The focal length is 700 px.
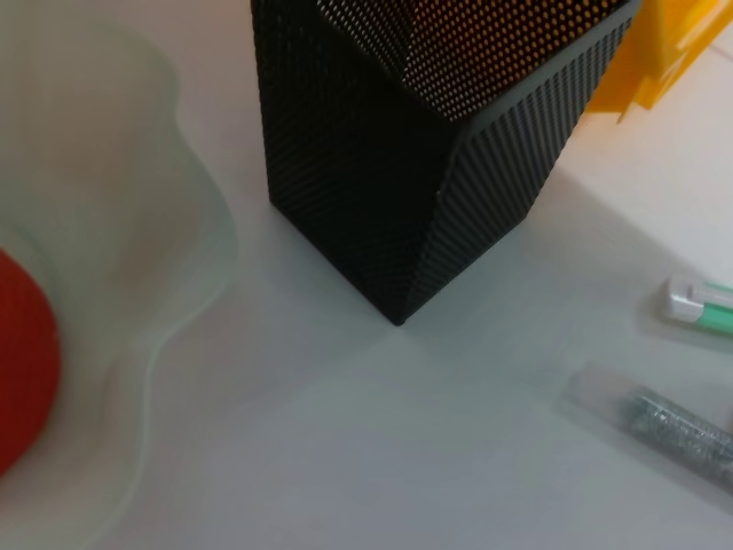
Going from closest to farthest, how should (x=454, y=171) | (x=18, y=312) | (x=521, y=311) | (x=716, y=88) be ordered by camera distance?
(x=454, y=171) → (x=18, y=312) → (x=521, y=311) → (x=716, y=88)

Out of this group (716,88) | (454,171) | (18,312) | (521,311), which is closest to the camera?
(454,171)

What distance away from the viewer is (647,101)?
25.3cm

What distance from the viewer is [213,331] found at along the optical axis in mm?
241

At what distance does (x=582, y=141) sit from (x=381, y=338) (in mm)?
124

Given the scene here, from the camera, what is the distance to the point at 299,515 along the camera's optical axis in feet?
0.706

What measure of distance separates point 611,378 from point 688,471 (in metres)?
0.037

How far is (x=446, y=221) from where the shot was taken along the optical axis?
19.3cm

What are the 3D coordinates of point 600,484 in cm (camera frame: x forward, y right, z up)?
(22.5, 7.7, -6.6)

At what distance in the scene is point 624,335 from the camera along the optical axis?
250mm

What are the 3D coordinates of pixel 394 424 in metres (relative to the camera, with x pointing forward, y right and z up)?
(0.230, 0.012, -0.048)

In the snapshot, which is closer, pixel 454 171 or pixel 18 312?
pixel 454 171

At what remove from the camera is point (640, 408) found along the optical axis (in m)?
0.232

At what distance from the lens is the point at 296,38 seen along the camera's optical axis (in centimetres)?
17.4

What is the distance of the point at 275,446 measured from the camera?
0.735 ft

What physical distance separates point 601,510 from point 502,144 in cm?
12.2

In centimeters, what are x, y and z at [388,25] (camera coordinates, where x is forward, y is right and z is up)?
(24.3, 1.0, 8.8)

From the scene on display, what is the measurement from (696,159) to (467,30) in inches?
4.75

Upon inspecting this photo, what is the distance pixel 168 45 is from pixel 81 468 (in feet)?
0.587

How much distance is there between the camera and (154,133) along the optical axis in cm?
23.9

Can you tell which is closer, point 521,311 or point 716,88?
point 521,311

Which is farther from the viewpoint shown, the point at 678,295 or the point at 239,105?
the point at 239,105

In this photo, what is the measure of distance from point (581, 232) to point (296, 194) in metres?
0.112
